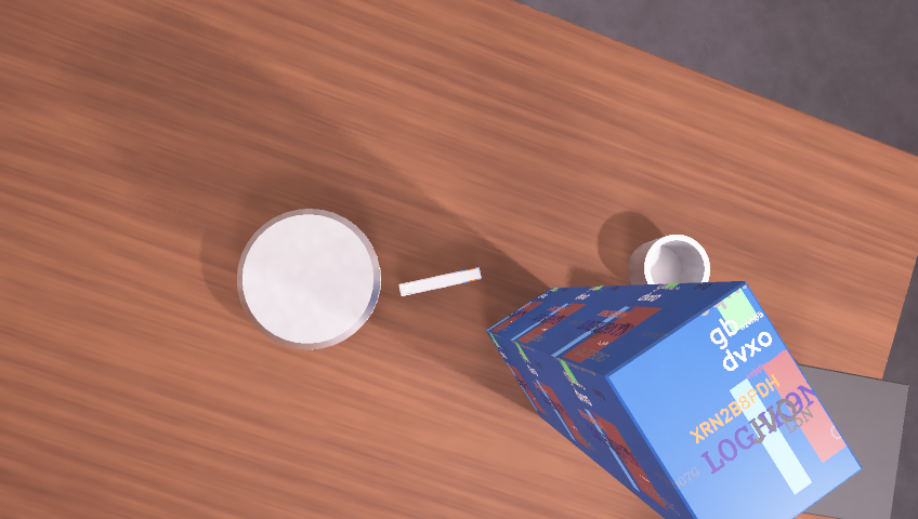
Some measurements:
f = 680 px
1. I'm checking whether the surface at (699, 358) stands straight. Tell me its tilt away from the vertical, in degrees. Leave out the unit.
90
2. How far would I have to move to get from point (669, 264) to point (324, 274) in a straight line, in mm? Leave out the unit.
230
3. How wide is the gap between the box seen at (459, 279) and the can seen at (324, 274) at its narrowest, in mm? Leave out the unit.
11
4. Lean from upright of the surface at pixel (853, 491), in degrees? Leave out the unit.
90
